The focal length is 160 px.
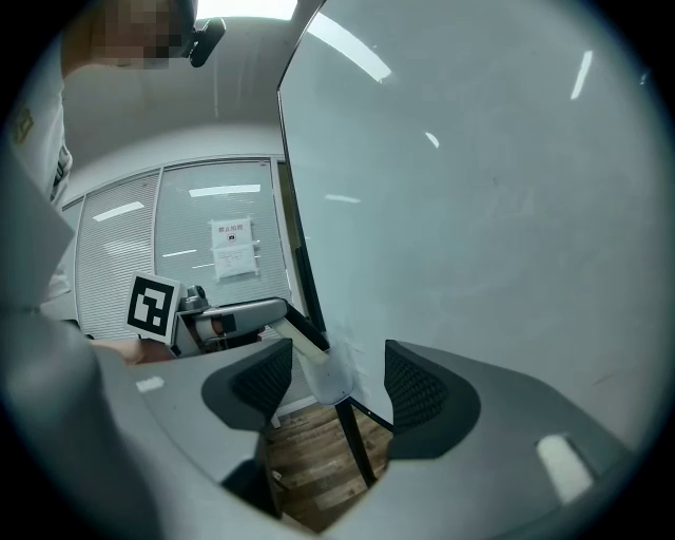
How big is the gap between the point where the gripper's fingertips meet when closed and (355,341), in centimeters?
12.4

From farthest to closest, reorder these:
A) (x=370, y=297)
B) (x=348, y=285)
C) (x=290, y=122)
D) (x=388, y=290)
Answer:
(x=290, y=122), (x=348, y=285), (x=370, y=297), (x=388, y=290)

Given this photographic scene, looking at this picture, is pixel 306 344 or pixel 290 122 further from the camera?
pixel 290 122

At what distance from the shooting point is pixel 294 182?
11.94 inches

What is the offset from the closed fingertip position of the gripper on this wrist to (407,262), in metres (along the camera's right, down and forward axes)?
(0.067, -0.058, 0.024)

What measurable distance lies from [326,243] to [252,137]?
74.24 inches

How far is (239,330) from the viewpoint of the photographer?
15.3cm

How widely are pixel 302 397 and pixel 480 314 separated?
5.174 ft

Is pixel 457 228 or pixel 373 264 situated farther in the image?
pixel 373 264

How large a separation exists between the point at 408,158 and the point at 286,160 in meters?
0.321

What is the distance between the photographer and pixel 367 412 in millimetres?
212

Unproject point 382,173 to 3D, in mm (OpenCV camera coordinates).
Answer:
(41, -88, 133)

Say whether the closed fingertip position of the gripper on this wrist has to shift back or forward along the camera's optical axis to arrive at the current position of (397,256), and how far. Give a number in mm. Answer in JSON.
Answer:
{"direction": "forward", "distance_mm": 33}

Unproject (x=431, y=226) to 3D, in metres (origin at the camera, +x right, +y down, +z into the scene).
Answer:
(0.070, -0.031, 0.108)

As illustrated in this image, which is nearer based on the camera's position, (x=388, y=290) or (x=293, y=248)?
(x=388, y=290)

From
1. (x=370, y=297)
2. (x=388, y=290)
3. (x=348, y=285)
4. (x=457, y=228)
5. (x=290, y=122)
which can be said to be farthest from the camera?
(x=290, y=122)

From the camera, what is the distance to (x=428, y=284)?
0.385 feet

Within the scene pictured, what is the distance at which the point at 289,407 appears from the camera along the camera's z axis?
3.511ft

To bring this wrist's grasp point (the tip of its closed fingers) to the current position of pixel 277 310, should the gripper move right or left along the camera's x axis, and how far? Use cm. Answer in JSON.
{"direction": "left", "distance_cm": 6.3}

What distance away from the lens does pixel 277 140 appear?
1.389m

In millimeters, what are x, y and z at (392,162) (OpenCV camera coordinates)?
(48, -92, 122)

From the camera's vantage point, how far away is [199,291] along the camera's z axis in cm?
17.5

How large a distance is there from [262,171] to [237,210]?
0.471 metres

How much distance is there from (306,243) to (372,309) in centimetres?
18.2

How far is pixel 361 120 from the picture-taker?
0.136m

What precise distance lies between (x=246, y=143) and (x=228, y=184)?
526mm

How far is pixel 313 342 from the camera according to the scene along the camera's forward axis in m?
0.204
